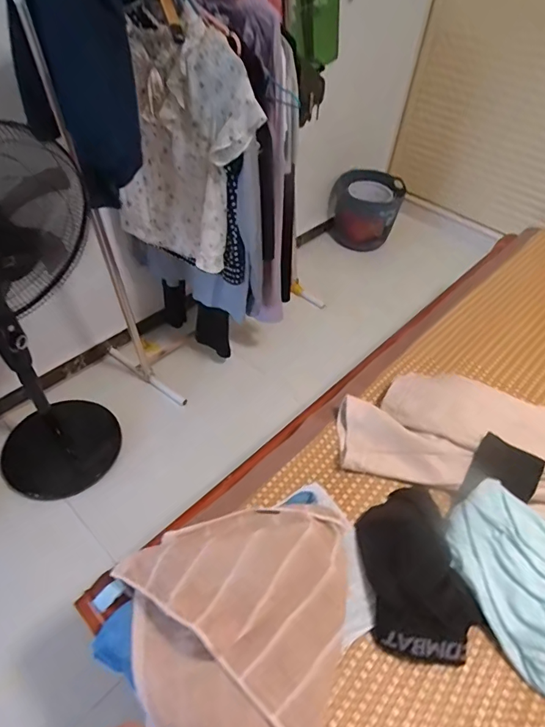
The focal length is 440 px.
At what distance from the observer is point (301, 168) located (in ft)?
8.512

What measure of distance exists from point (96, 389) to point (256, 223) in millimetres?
1029

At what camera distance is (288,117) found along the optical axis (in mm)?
1206

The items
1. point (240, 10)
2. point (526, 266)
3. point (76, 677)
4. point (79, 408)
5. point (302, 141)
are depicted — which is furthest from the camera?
point (302, 141)

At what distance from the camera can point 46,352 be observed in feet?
5.619

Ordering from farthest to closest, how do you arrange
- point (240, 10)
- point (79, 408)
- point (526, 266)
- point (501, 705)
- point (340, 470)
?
point (79, 408) → point (526, 266) → point (240, 10) → point (340, 470) → point (501, 705)

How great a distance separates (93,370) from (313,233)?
1.660 meters

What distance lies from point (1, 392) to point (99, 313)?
460 mm

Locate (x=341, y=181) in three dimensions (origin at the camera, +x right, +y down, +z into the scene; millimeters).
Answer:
(425, -1115, 2715)

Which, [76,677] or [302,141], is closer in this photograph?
[76,677]

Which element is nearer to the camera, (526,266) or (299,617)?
(299,617)

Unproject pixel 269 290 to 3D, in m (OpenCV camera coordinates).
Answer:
(-0.012, -0.259, 1.569)

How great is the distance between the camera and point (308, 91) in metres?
1.592

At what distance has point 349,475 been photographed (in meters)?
0.860

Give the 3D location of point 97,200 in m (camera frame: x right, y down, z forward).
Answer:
(-0.445, -0.414, 1.124)

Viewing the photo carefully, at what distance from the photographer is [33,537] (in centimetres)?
141.0

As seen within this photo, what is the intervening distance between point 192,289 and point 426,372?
3.225 ft

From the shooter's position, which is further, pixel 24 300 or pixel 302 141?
pixel 302 141

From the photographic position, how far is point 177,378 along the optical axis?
1985 mm

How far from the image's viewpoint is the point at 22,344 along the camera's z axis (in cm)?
116.0

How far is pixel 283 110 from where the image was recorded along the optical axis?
117.8 centimetres

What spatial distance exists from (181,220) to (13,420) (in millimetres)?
1036

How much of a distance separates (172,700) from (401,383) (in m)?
0.714
